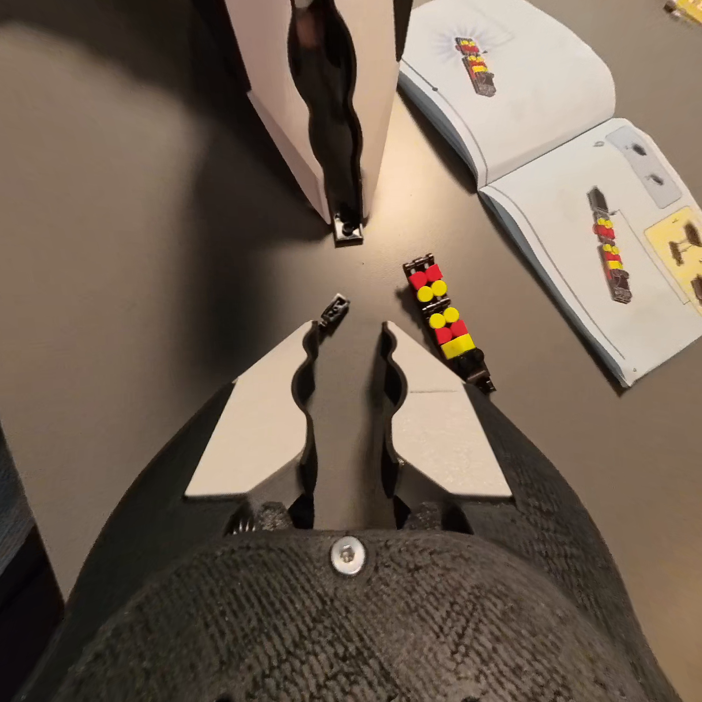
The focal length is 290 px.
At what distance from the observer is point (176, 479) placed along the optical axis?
0.218 feet

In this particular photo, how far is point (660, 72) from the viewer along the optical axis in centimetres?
19.3

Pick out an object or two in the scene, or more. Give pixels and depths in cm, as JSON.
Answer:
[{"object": "booklet", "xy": [569, 212], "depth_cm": 16.6}, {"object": "strip", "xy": [444, 323], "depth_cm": 15.0}]

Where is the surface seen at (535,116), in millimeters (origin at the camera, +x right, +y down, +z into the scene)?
(107, -136, 171)

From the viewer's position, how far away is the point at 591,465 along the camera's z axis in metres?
0.150

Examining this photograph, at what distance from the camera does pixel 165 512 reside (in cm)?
6.0

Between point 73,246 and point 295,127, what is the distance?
137mm

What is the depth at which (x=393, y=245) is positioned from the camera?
0.551 ft

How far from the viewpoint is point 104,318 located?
15.5 cm

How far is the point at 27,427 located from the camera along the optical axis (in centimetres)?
14.4

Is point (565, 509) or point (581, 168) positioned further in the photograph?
point (581, 168)

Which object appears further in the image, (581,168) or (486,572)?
(581,168)

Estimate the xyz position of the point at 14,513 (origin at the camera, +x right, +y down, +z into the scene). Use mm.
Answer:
(-254, 123, 222)

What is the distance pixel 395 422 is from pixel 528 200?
160mm

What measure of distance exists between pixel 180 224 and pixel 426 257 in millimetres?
138

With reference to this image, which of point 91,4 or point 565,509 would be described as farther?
point 91,4

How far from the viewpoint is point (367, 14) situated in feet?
0.390

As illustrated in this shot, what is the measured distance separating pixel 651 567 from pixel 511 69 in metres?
0.278
